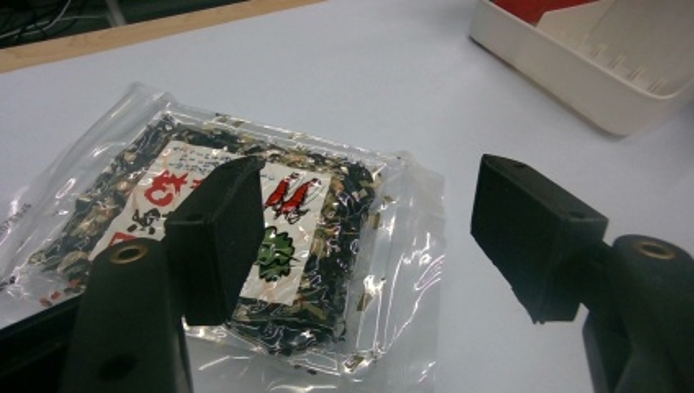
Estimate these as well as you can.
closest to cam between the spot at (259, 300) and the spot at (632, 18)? the spot at (259, 300)
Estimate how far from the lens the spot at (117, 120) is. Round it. approx. 26 centimeters
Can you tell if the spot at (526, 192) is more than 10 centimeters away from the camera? no
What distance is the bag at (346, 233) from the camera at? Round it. approx. 23 centimeters
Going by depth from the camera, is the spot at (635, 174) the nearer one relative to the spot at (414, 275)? no
